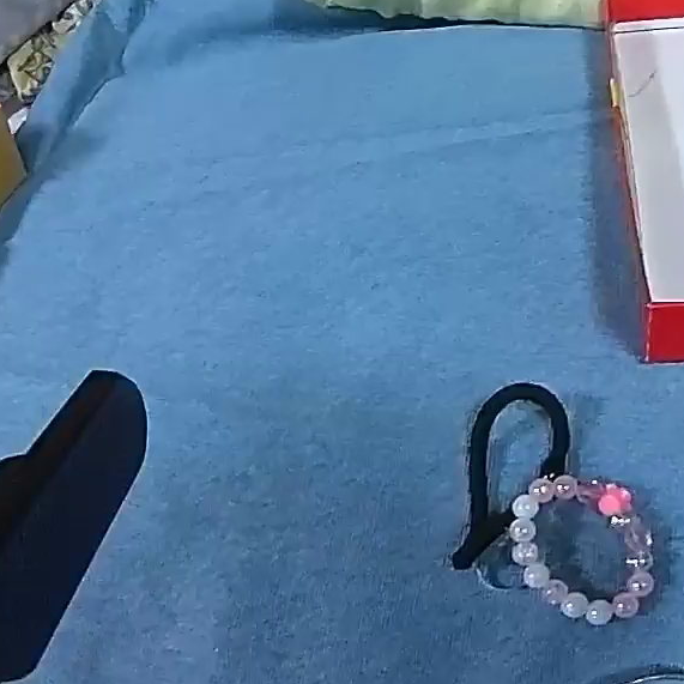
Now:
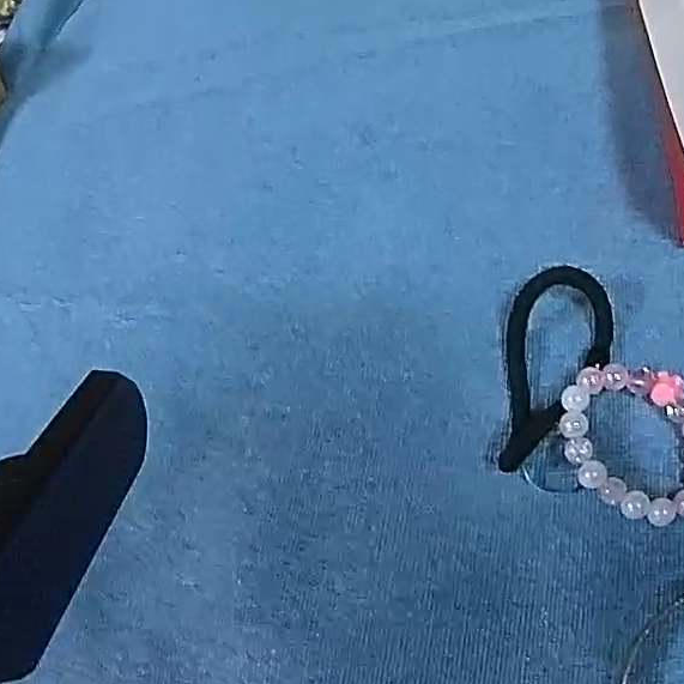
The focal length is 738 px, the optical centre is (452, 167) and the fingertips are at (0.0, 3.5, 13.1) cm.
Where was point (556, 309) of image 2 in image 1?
[518, 420]
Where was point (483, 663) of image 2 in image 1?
out of view
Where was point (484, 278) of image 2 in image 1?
[453, 390]
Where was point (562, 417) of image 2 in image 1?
[512, 523]
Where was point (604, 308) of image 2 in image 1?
[562, 423]
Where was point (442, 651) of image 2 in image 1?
out of view
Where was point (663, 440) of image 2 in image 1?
[606, 547]
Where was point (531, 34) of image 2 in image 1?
[519, 148]
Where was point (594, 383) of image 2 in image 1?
[545, 493]
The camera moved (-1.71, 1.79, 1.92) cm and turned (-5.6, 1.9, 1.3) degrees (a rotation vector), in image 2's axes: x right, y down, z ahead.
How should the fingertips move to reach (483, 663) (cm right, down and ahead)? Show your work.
Match in image 1: out of view, so can't triangulate
Depth: about 16.1 cm
Right of the camera: about 0.8 cm
Down from the camera: about 12.9 cm
Offset = (right, down, depth) - fingertips = (0.8, 12.9, 16.1) - (0.0, 3.5, 13.1) = (0.8, 9.4, 3.0) cm
Between the fingers? no
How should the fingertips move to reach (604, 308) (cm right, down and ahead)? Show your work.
Match in image 1: (562, 423)
Lens distortion: large, but it has little effect on this depth
Without the rotation = (562, 423) rotated by (5.6, -1.9, -1.3) degrees = (539, 341)
Disparity in x = 539 - 604 = -65 px
Pixels from centre = 539 - 452 = 87 px
Depth = (focal length * move right - pixels from centre * move ahead) / disparity = (738 * (-1.71) - 87 * 1.92) / (-65) = (-1261.98 - 167.04) / (-65) = -1429.02 / (-65) = 22.0 cm
Right of the camera: about 4.7 cm
Down from the camera: about 4.3 cm
Offset = (right, down, depth) - fingertips = (4.7, 4.3, 22.0) - (0.0, 3.5, 13.1) = (4.7, 0.8, 8.9) cm
Between the fingers? no
